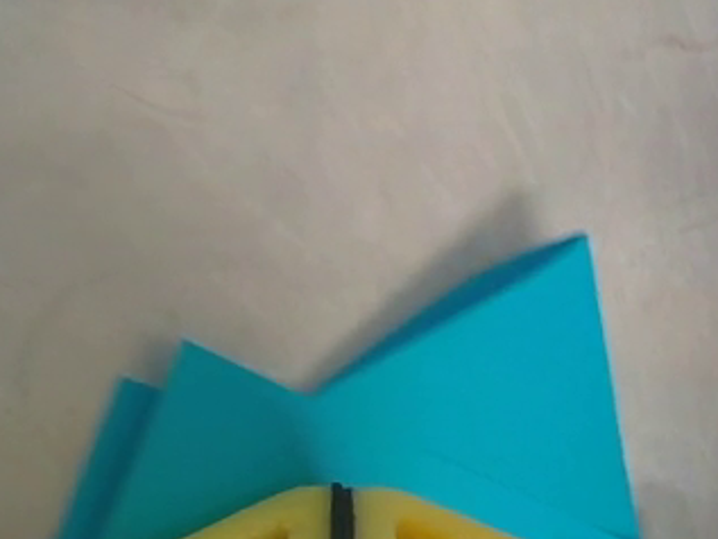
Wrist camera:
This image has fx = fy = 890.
closest to lens, pixel (506, 184) or pixel (297, 268): pixel (297, 268)
closest to lens, pixel (569, 202) or the paper plane at (463, 383): the paper plane at (463, 383)
closest to lens, pixel (431, 96) or pixel (80, 266): pixel (80, 266)
